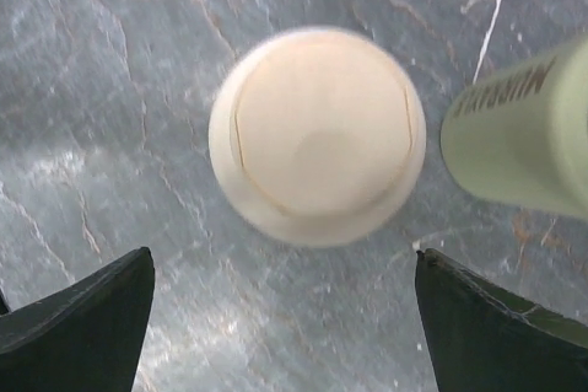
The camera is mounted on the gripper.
Q1. What's the approach distance from the fingertips to the olive-green bottle?
A. 2.4 in B. 1.2 in
A1. B.

Q2. In order to align with the olive-green bottle, should the arm translate left or right?
A. left B. right
A2. B.

